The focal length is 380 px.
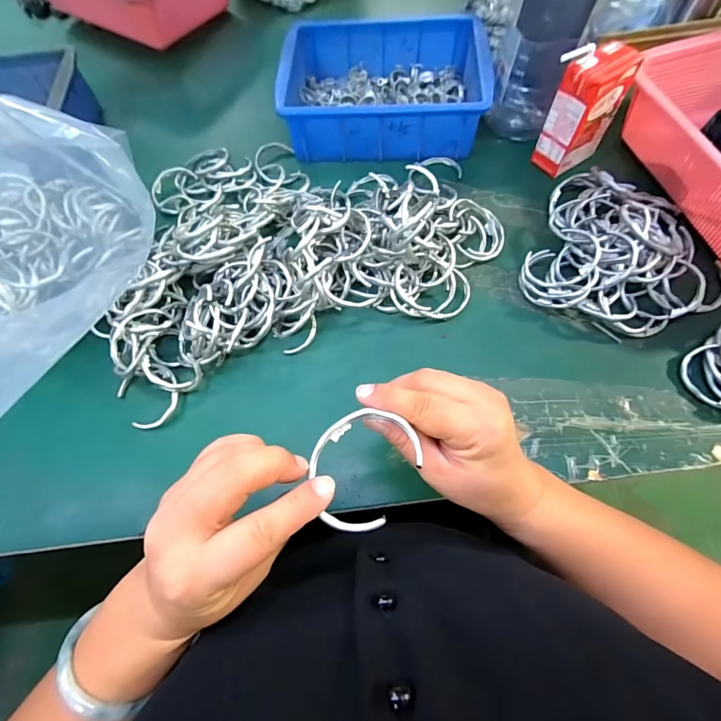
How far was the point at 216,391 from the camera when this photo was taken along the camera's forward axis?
36.9cm

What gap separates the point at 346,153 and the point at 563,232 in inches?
10.65

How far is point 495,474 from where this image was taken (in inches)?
8.30

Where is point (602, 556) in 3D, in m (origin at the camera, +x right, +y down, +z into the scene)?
(0.144, 0.117, 0.227)

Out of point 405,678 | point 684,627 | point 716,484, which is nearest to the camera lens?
point 405,678

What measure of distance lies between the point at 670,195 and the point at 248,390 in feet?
1.624

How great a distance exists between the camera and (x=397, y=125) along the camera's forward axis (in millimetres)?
435

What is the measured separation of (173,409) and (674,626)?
0.391 m

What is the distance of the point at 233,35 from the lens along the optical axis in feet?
2.035

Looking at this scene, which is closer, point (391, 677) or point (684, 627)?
point (391, 677)

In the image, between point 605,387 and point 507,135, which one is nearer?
point 605,387

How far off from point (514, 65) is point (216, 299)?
41.9 cm

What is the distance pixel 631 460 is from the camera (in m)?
0.325

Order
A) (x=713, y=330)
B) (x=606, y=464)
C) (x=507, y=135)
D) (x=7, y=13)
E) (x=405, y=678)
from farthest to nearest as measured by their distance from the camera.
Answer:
(x=7, y=13)
(x=507, y=135)
(x=713, y=330)
(x=606, y=464)
(x=405, y=678)

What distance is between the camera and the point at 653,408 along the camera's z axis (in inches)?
13.51

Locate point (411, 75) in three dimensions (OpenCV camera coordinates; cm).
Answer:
(6.7, -38.1, 50.4)

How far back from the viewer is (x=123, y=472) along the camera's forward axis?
341mm

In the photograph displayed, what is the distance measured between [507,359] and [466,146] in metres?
0.272

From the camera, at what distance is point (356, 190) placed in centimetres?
45.1

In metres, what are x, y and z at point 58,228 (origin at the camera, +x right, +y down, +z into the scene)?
(-0.300, -0.131, 0.372)

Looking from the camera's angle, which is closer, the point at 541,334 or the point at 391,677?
the point at 391,677

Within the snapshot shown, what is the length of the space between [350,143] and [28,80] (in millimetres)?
467

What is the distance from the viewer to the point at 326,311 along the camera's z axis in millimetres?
395
